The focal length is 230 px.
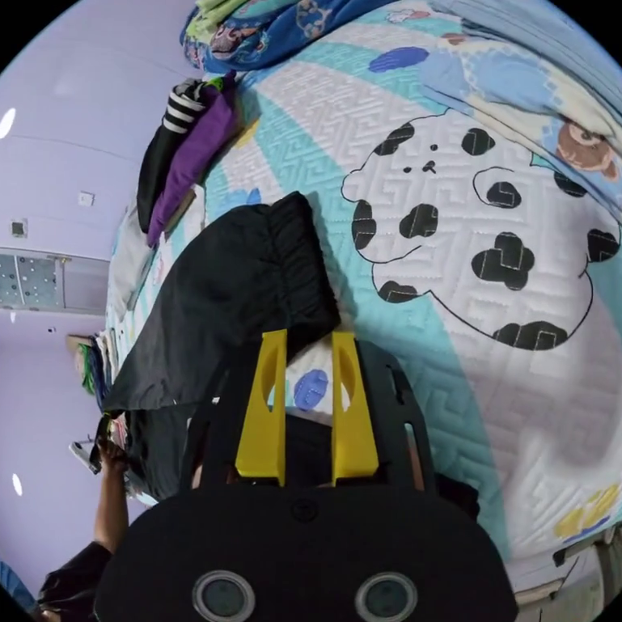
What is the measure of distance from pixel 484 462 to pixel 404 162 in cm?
22.6

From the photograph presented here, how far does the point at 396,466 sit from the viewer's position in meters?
0.055

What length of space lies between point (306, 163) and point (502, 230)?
0.679 feet

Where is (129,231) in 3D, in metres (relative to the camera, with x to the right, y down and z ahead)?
(-0.517, -0.242, 0.518)

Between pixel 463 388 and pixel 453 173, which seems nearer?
pixel 463 388

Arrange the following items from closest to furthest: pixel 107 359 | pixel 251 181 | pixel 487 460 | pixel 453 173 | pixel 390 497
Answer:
pixel 390 497, pixel 487 460, pixel 453 173, pixel 251 181, pixel 107 359

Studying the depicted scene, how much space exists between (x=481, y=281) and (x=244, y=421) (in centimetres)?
14.9

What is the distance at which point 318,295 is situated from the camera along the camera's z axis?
0.608 feet

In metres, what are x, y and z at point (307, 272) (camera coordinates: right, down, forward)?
(-0.003, -0.033, 0.198)

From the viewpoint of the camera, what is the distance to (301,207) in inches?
8.27

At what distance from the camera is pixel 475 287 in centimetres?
12.1

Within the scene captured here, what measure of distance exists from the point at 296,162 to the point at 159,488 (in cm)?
80.6

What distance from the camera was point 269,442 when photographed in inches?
2.48

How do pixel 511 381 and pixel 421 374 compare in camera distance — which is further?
pixel 421 374

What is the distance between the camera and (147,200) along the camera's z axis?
1.352 ft

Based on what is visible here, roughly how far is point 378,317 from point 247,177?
0.282 metres

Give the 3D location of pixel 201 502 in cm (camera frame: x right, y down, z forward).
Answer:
(-2.7, 4.6, 3.9)

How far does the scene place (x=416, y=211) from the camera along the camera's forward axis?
0.155 meters

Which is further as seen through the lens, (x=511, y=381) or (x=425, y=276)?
(x=425, y=276)

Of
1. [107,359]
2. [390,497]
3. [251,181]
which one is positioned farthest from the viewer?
[107,359]

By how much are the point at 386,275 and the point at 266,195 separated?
0.189 metres

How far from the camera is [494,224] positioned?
11.7 cm

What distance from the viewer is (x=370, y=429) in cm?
6.7
